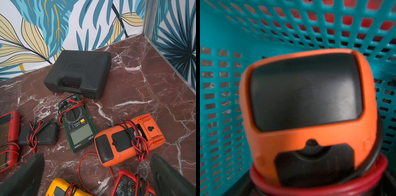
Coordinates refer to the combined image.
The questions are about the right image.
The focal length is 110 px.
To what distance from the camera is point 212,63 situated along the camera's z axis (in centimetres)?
11.9

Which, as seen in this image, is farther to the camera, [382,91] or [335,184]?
[382,91]

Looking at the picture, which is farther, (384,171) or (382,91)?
(382,91)

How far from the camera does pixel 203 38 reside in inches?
4.23

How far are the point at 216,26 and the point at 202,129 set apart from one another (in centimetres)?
9.2

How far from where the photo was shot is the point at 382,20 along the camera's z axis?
0.055 meters

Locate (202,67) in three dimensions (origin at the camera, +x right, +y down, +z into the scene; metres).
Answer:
(-0.081, -0.025, 0.113)

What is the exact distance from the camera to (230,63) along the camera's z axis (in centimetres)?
12.9

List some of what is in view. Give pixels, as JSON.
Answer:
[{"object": "orange multimeter", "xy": [306, 101]}, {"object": "red lead", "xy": [314, 189]}]

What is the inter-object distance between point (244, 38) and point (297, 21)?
7.5 cm

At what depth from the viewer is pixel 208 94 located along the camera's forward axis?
0.421 feet

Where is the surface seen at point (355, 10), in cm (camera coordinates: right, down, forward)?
(3.2, -4.6, 5.6)

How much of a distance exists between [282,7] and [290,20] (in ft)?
0.035

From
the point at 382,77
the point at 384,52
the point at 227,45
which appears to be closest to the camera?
the point at 384,52

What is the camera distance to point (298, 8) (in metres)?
0.070

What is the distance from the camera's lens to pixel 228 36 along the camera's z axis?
12.0 cm

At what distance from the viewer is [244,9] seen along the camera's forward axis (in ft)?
0.284
